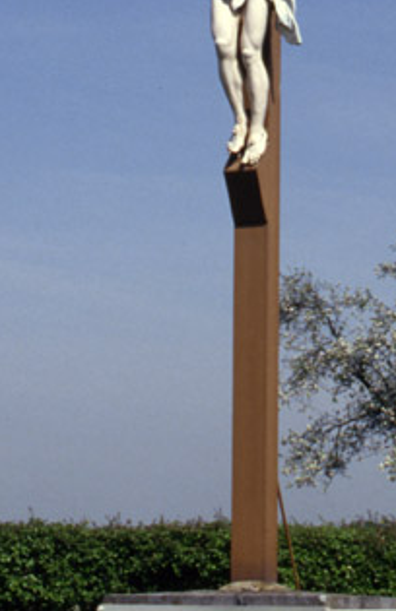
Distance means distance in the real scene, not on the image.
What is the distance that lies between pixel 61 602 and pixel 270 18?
534cm

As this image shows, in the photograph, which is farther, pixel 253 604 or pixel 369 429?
pixel 369 429

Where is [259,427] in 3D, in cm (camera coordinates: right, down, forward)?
(26, 53, 657)

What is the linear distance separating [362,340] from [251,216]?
80.7 feet

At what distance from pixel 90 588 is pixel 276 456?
4.53 meters

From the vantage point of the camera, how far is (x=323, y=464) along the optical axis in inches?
1230

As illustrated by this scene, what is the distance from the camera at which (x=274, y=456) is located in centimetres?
658

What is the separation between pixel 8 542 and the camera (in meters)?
11.0

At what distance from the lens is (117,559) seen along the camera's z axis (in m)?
10.8

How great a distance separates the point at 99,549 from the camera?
10.9 metres

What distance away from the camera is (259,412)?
6.58 metres

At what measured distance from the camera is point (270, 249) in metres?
6.73

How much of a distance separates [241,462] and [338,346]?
2462cm

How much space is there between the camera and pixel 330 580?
1025 centimetres

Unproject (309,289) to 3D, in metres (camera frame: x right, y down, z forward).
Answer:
(2.33, -0.32, 31.89)

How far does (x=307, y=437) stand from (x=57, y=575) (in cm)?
2102

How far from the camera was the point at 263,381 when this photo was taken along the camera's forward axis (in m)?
6.60

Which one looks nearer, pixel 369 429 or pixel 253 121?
pixel 253 121

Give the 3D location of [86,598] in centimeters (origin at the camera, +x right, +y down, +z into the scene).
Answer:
(-78, 206, 1080)

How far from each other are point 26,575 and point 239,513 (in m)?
4.67
